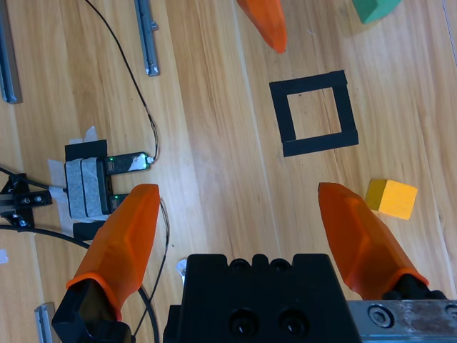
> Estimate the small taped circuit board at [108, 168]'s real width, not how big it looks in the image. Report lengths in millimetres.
Just about 23 millimetres.
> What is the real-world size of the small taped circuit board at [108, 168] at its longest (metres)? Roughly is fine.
It measures roughly 0.06 metres.
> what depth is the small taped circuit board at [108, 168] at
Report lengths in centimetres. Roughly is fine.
Estimated at 36 centimetres.
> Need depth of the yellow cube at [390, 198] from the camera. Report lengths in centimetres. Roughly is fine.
Around 33 centimetres.
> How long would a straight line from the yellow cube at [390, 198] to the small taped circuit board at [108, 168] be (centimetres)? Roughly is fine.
About 35 centimetres.
